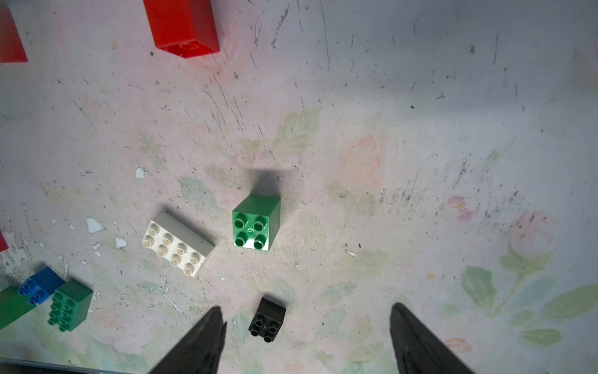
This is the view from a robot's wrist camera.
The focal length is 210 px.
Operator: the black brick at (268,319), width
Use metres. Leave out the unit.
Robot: 0.031
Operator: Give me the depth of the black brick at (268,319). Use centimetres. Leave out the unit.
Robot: 23.0
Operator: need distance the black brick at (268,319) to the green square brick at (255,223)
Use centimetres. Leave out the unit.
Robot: 12.3
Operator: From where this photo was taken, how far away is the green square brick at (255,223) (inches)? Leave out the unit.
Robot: 6.7
